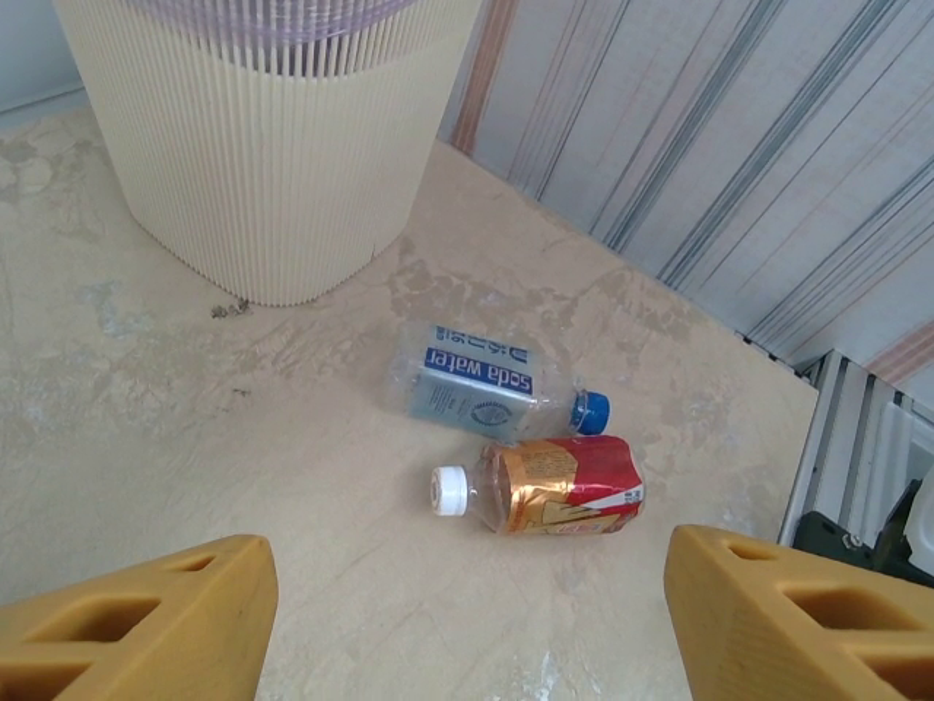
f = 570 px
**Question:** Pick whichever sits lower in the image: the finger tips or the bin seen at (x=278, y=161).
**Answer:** the finger tips

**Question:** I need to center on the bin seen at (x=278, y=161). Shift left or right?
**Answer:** left

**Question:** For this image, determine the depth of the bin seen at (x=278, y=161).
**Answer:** approximately 0.315 m

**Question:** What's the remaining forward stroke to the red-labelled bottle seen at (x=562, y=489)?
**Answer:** approximately 0.204 m

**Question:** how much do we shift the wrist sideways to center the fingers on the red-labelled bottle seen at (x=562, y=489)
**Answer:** right 0.059 m

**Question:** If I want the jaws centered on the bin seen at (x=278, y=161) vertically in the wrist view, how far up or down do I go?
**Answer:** up 0.026 m

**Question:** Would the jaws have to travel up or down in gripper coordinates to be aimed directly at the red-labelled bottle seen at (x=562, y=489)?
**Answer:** down

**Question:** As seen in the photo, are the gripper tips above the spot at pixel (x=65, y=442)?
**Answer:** no

